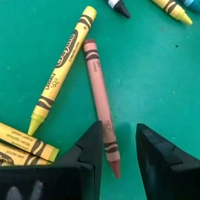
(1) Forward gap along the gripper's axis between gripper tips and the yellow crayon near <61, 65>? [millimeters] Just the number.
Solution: 17
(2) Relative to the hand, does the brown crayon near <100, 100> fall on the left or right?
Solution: left
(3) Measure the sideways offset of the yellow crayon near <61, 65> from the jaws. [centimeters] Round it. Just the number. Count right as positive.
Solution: -4
